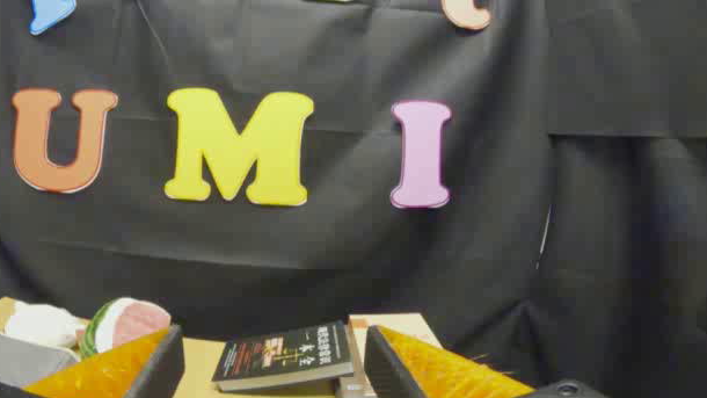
- distance from the surface at [24, 89] to the dark-covered book @ [282, 354] (centimetres): 105
- the surface at [78, 276] → the surface at [59, 84] length (centimetres): 62
- the surface at [277, 309] depth estimate (centimetres): 92
- the dark-covered book @ [282, 354] distance from viewpoint (centimetres): 65
- the surface at [593, 73] depth (centimetres): 85
